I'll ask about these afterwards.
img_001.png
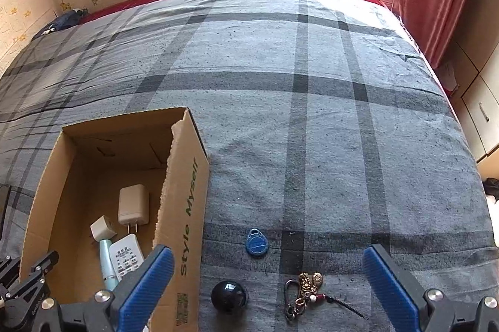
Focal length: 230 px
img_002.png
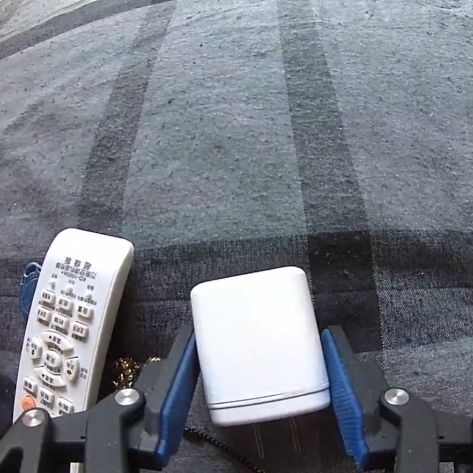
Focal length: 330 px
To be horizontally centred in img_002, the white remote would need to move right.
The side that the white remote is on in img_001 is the left.
